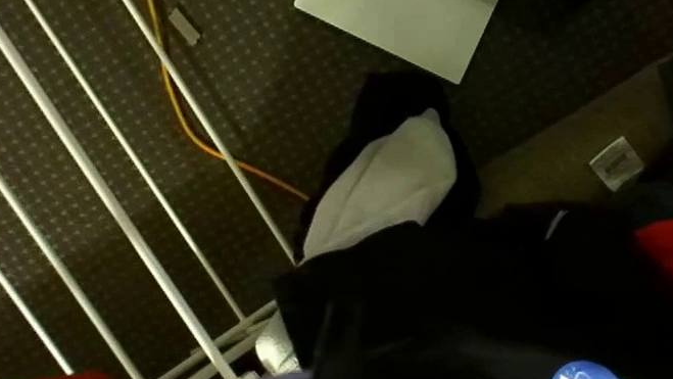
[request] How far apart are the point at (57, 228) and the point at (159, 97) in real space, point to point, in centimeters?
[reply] Close to 29.8 cm.
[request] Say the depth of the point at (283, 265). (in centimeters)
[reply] Close to 132.6 cm.
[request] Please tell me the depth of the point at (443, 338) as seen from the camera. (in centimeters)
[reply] The point at (443, 338) sits about 56.6 cm away.
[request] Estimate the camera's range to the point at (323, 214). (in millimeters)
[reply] Roughly 689 mm.
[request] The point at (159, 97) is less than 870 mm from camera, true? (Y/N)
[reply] N.
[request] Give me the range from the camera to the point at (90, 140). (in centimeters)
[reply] Maybe 133.8 cm.
